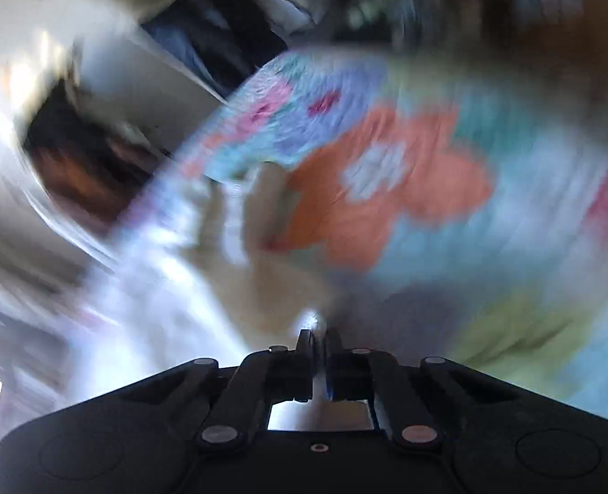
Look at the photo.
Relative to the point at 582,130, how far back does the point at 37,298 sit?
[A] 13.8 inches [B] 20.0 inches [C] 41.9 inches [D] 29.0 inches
C

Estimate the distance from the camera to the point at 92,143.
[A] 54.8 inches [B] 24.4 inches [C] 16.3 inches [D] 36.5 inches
D

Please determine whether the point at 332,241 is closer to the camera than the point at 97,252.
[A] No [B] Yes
B

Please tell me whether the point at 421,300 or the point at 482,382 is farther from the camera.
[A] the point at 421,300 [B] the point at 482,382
A

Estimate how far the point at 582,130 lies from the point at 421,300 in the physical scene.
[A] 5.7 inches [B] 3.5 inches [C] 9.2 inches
A

